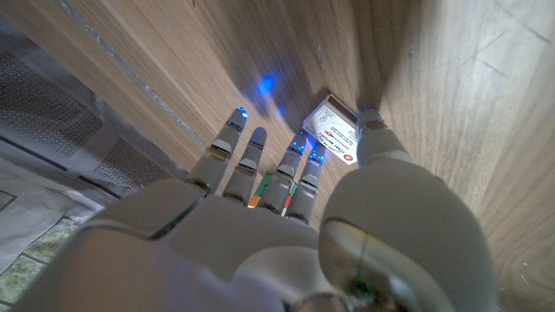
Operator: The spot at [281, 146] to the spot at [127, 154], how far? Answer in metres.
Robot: around 0.431 m
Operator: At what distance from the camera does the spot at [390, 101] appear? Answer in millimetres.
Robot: around 126 mm
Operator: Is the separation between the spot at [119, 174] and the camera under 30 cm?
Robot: no
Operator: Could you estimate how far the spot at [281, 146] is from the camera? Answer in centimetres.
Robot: around 23.0 cm
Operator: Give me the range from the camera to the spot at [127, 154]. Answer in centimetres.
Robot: around 45.9 cm
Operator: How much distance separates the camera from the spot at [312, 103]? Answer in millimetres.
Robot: around 158 mm
